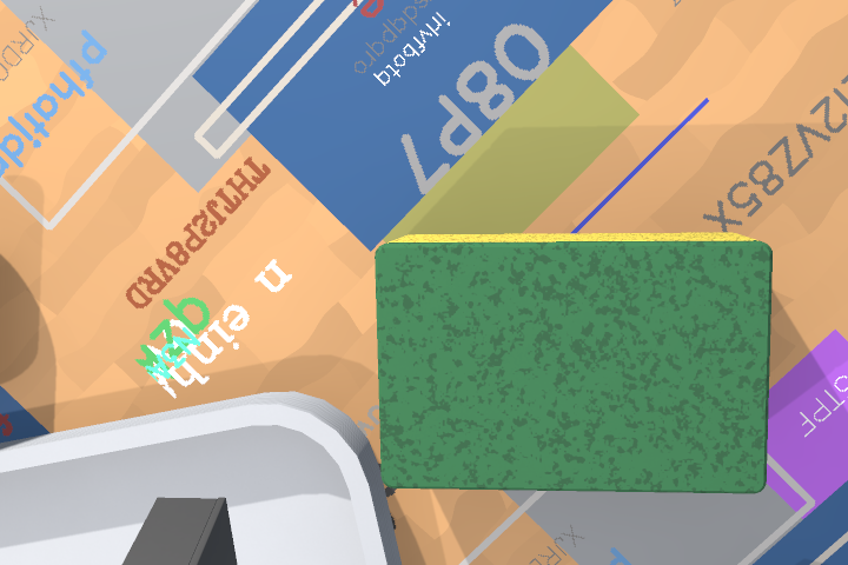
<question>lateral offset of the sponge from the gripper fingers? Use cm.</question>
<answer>Right: 1.1 cm</answer>
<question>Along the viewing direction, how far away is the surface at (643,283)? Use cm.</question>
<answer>22.5 cm</answer>
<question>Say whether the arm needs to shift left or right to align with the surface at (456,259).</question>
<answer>Left</answer>
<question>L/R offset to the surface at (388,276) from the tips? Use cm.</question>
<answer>Left: 4.0 cm</answer>
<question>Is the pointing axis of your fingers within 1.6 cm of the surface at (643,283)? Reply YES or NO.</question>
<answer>NO</answer>
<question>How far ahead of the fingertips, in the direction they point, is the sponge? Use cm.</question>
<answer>10.5 cm</answer>
